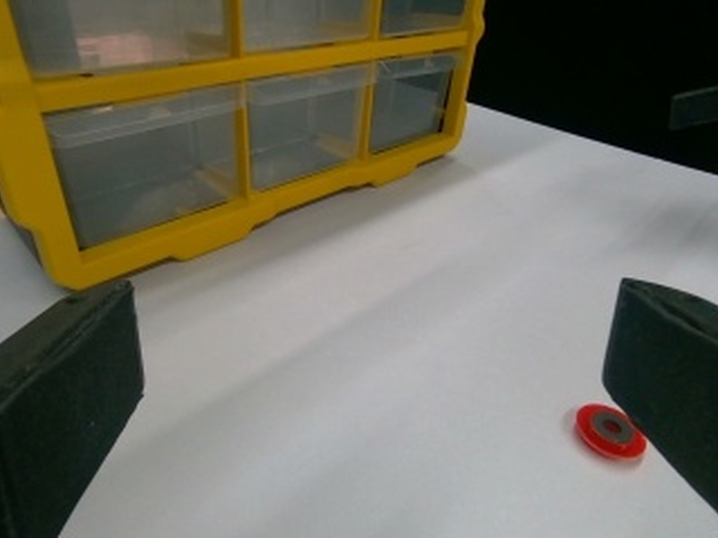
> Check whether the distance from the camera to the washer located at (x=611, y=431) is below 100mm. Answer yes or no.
No.
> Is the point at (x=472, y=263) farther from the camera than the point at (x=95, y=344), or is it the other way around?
The point at (x=472, y=263).
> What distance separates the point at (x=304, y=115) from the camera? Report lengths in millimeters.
356mm.
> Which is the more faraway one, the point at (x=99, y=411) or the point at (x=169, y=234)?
The point at (x=169, y=234).
